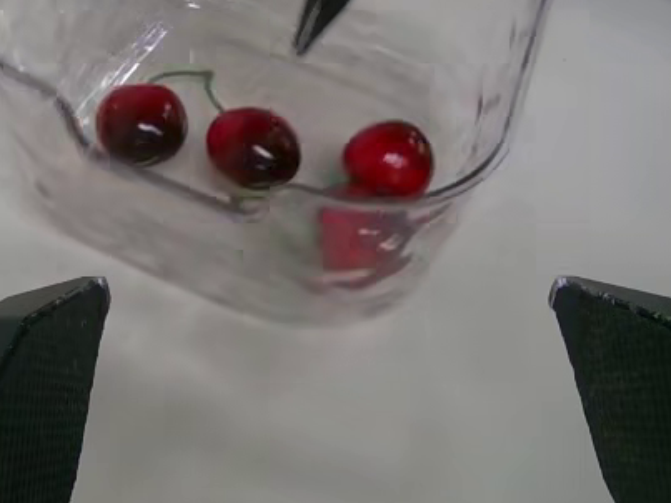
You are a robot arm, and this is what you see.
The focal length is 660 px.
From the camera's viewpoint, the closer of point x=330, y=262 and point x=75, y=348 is point x=75, y=348.
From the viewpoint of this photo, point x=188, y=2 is 28.1 cm away.
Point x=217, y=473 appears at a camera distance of 18.7 cm.
